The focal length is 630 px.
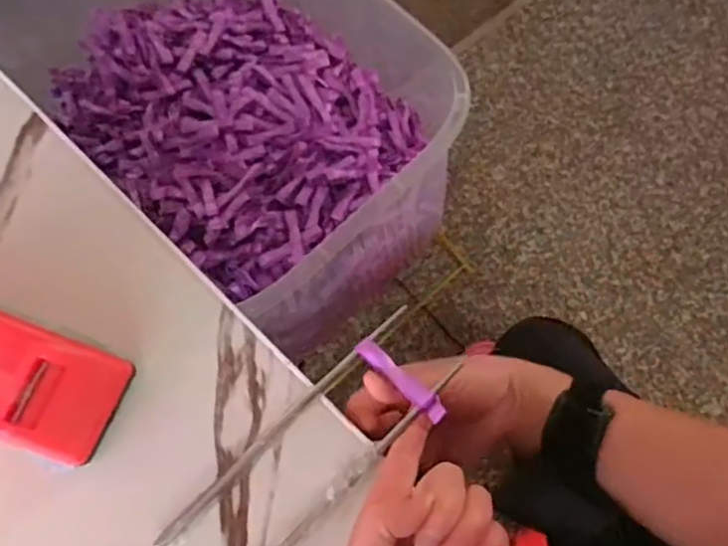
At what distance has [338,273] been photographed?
2.149 ft

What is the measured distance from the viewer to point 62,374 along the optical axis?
322 mm

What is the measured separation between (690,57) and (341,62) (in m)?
0.911

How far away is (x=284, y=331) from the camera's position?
2.210 ft

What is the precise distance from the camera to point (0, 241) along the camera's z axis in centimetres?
42.5

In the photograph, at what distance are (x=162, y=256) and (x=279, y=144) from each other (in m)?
0.306

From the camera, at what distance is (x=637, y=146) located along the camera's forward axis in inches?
47.69

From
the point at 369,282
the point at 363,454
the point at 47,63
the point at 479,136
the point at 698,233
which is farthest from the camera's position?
the point at 479,136

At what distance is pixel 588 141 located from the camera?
1.232 meters

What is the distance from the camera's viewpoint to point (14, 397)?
12.22 inches

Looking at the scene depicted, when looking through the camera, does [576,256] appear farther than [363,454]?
Yes

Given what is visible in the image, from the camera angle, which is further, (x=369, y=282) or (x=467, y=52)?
(x=467, y=52)

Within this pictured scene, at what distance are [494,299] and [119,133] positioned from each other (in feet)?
2.166

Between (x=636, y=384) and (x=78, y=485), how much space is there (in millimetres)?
893

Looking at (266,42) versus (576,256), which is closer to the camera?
(266,42)

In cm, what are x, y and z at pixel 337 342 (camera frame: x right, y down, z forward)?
(-4.2, 12.4, 112.1)

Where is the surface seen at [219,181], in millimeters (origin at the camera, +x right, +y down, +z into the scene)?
(-140, -89, 666)

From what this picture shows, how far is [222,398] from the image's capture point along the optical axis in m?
0.369

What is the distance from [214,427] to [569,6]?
1341mm

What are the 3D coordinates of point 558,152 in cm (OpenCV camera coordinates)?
(39.0, -23.9, 124.0)

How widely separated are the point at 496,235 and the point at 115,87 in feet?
2.241

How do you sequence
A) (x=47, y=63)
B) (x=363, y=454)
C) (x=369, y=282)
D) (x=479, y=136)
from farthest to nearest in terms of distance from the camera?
1. (x=479, y=136)
2. (x=47, y=63)
3. (x=369, y=282)
4. (x=363, y=454)

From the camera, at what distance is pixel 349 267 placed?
0.651m
